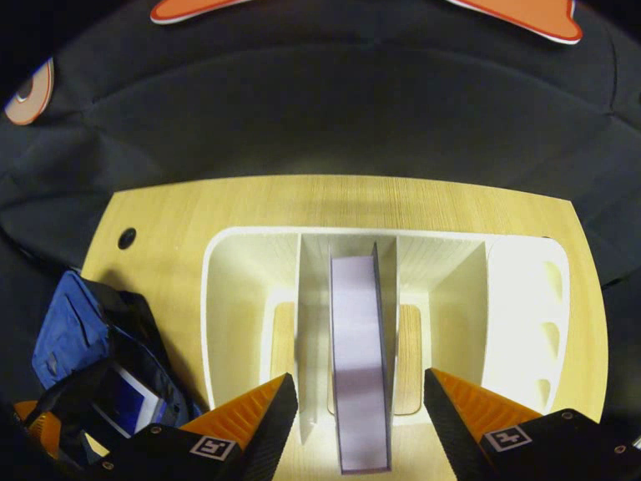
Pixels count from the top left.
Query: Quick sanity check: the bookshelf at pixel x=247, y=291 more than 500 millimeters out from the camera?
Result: nope
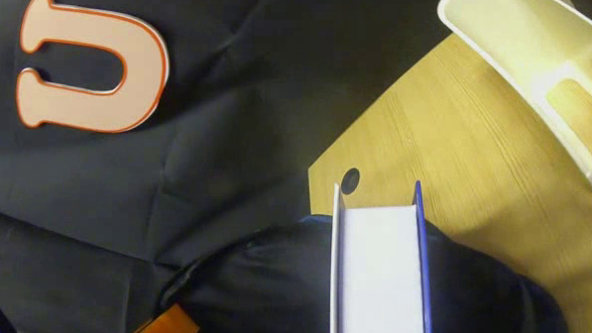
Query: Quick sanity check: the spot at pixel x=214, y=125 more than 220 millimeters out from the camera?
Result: yep
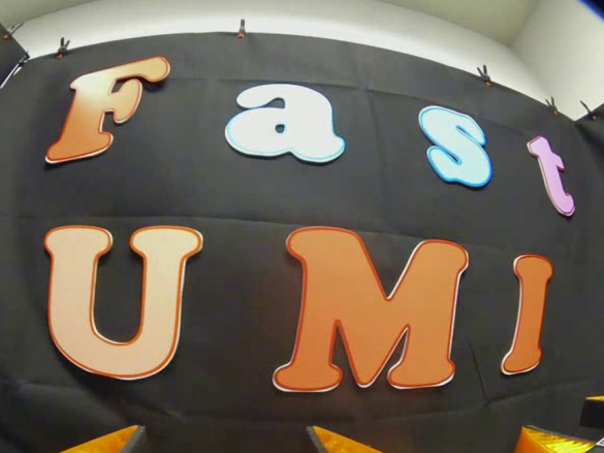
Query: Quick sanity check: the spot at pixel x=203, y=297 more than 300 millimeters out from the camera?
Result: yep
